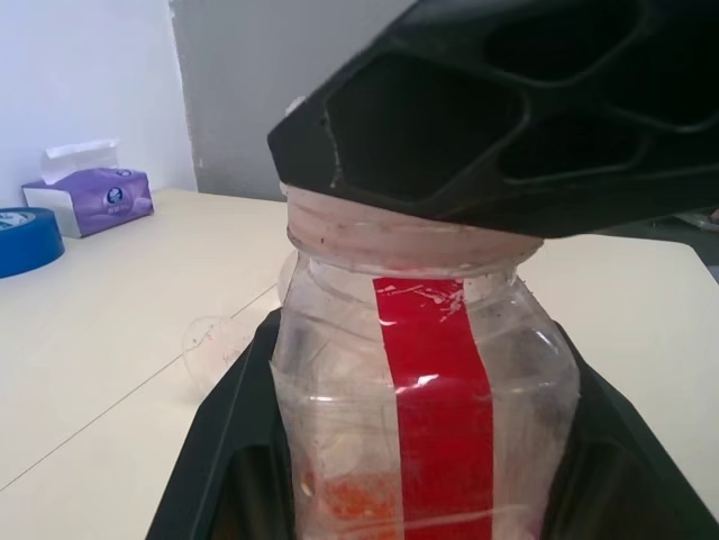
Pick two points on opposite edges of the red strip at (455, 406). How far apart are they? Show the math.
Actual size ≈ 1.2 cm
Endpoints: (398, 413), (491, 402)
Size in pixels = √((491 - 398)² + (413 - 402)²) = 94 px
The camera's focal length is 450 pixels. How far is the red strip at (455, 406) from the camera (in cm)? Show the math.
Depth = focal length × actual size / size in pixels = 450 × 1.2 / 94 = 5.7 cm
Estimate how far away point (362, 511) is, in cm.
6.2
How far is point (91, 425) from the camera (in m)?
0.263
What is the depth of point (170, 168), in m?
0.788
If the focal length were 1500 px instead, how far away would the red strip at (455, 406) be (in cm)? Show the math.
Depth = focal length × actual size / size in pixels = 1500 × 1.2 / 94 = 19.1 cm
